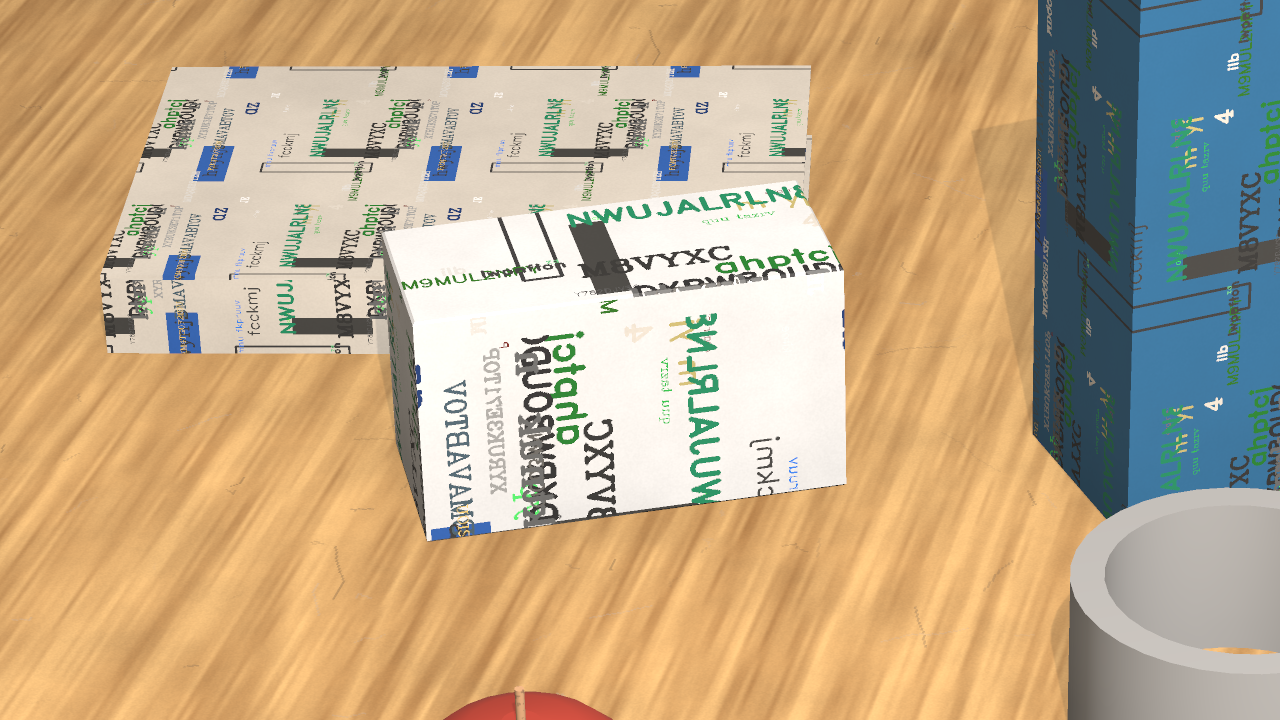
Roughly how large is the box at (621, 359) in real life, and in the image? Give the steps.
Physical span ≈ 14.0 cm
Edge pixels: (392, 388), (844, 331)
Apparent span = √((844 − 392)² + (388 − 331)²) = 456 px
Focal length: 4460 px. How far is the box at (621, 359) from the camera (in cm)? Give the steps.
Depth = focal length × physical span / apparent span = 4460 × 14.0 / 456 = 136.9 cm
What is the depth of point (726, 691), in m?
1.270
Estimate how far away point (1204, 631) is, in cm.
127.8
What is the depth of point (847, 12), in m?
1.658
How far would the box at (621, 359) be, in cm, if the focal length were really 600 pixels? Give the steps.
Depth = focal length × physical span / apparent span = 600 × 14.0 / 456 = 18.4 cm
